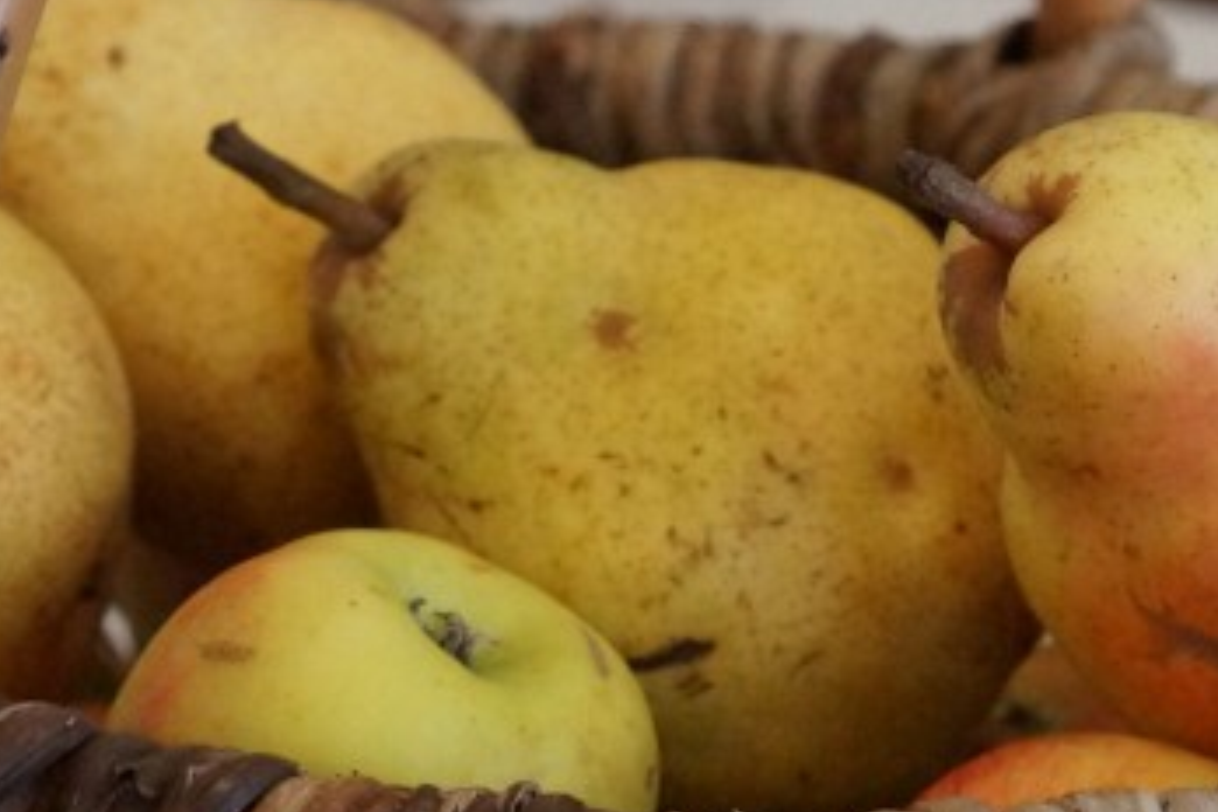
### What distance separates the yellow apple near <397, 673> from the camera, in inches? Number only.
23

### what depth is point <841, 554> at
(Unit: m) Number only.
0.64

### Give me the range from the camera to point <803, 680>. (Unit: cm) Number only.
64

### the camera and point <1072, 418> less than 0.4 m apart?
No.

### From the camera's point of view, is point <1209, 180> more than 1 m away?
No.

